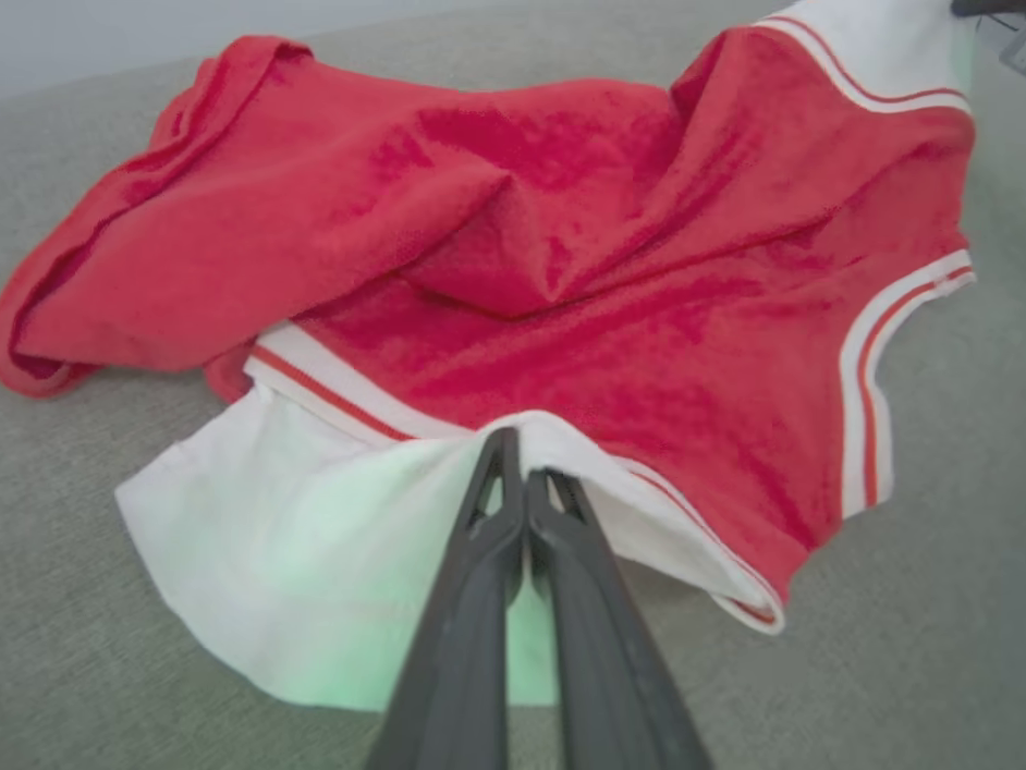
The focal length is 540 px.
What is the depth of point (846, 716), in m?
0.16
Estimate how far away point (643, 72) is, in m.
0.30
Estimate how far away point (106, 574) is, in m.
0.14
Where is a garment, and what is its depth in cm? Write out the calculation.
Position in the image: (618, 265)
Edge pixels: (184, 93), (898, 323)
Size in the image = sqrt((898 - 184)**2 + (323 - 93)**2) = 750 px
True size ~ 29.2 cm
Depth = focal length * true size / size in the image = 540 * 29.2 / 750 = 21.0 cm
